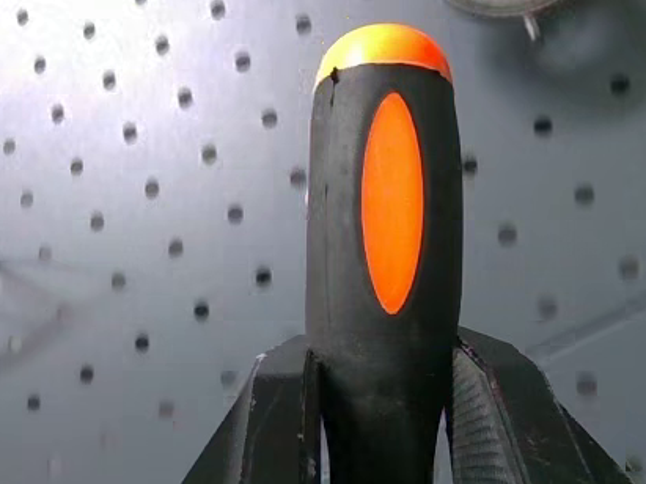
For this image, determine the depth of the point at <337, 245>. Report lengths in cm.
I'd estimate 9.0 centimetres.

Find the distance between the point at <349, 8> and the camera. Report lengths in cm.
That's 23.1 centimetres.

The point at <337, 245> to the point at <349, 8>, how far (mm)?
Somewhere around 164 millimetres.

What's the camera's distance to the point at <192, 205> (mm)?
The depth is 233 millimetres.

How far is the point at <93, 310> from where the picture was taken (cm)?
Close to 23.3 centimetres.

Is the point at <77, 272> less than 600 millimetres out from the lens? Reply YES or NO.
YES.

